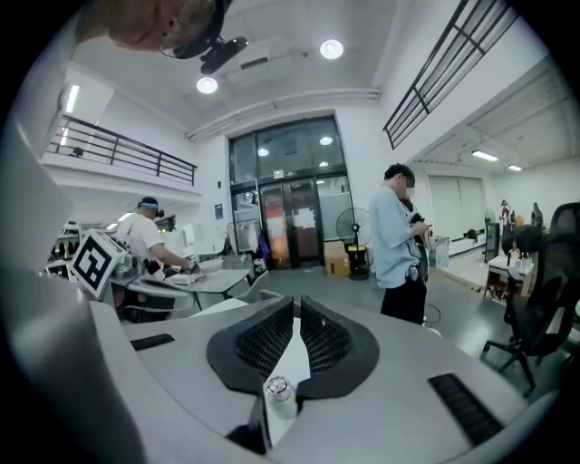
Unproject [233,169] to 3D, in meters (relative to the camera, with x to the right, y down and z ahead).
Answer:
(-1.853, -1.778, 3.703)

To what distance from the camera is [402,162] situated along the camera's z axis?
241.9 cm

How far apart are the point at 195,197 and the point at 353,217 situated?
170.17 inches

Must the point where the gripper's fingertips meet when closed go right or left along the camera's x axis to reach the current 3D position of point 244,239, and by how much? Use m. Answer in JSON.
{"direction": "left", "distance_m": 1.364}

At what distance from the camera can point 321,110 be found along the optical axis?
302.4cm

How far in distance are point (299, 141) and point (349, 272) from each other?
3.590 m

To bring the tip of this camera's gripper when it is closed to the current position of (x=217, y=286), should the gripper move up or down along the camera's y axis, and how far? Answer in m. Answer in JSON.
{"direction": "down", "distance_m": 0.461}

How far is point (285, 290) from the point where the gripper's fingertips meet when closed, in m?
2.672

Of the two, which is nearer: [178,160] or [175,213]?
[178,160]

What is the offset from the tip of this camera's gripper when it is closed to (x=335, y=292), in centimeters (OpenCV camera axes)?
(71.0, 104.6, 211.9)

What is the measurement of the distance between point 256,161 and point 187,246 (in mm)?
3202

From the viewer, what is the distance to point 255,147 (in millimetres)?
3565

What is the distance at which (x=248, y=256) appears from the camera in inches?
130.90

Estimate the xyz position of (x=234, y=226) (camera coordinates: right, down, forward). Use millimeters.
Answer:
(-1680, -91, 3577)

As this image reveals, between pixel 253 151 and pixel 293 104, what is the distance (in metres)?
1.741

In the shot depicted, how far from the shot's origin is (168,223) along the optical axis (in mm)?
3745

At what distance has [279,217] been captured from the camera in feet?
11.921

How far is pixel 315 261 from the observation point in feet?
11.771

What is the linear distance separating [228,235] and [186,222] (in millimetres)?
1690

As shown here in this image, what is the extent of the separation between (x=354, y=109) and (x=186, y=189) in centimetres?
512.8

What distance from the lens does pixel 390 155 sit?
2.833 meters

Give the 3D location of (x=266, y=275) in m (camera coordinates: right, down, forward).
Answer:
(-0.288, 0.460, 1.327)

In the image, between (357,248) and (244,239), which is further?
(244,239)

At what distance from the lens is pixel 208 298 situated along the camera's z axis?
193.7 centimetres
